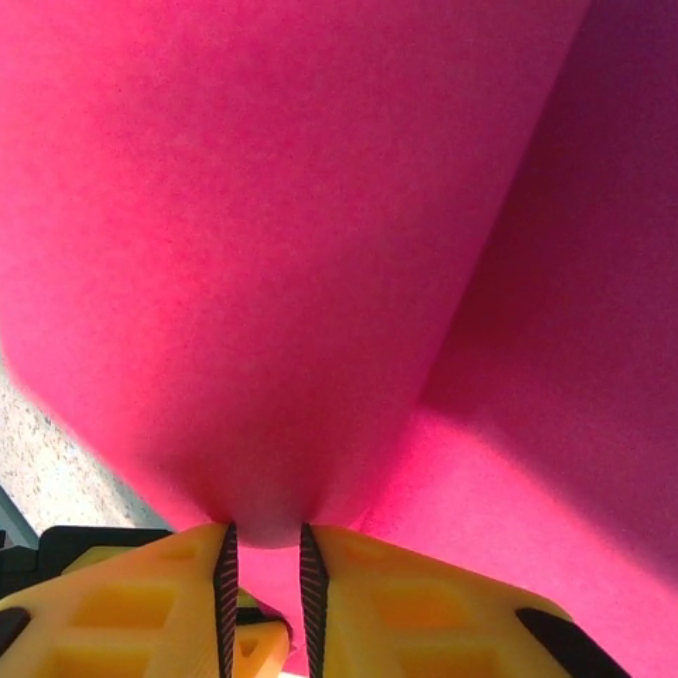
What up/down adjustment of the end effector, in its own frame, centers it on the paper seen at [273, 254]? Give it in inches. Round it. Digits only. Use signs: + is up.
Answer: 2
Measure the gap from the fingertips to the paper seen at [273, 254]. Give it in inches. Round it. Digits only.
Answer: 2
